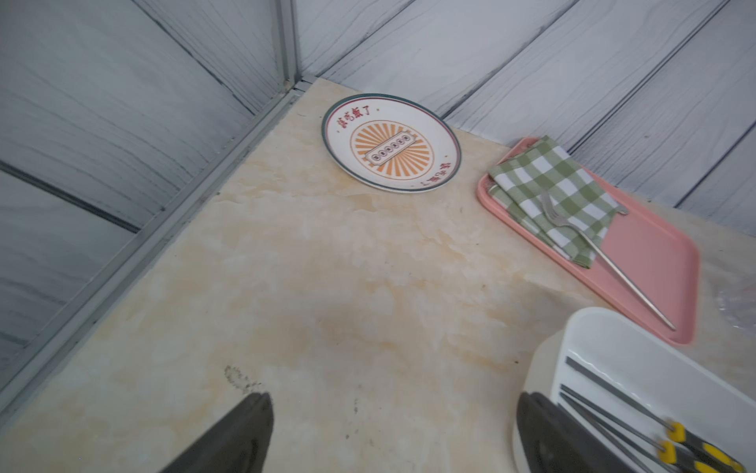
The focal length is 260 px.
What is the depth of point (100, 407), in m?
0.185
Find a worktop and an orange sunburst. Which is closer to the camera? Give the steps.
Worktop: at (327, 312), depth ≈ 25.2 cm
Orange sunburst: at (392, 148), depth ≈ 38.8 cm
Comparison: 25.2 < 38.8
Closer: worktop
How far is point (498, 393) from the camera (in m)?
0.242
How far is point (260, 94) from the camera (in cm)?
41.3
